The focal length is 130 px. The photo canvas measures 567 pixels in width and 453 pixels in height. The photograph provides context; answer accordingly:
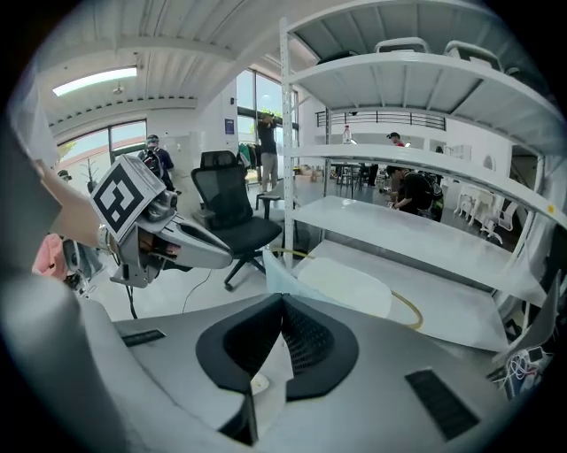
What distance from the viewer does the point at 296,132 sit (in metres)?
5.033

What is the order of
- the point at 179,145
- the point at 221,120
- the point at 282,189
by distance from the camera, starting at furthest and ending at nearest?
the point at 221,120 > the point at 179,145 > the point at 282,189

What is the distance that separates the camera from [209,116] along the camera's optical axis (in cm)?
261.2

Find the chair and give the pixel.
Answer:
(345, 287)

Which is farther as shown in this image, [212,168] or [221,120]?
[221,120]

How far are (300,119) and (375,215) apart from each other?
6.119 meters

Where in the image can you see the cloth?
[270,275]

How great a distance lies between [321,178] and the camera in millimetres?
5795

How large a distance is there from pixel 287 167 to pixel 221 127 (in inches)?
143.34

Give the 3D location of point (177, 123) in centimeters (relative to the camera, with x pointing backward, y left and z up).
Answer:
(-212.8, 239.4, 236.7)

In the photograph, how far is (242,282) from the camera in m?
1.172

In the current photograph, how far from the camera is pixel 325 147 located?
1.796 feet

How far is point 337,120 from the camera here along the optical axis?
4.784 metres

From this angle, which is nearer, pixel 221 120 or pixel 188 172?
pixel 188 172

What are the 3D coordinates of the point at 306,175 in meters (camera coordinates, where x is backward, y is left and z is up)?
(-5.673, -1.062, 2.263)

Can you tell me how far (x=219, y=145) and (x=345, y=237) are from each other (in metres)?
3.750

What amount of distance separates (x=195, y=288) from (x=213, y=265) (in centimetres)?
128.4

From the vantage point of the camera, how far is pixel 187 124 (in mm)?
2303

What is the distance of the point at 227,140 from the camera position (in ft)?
10.498
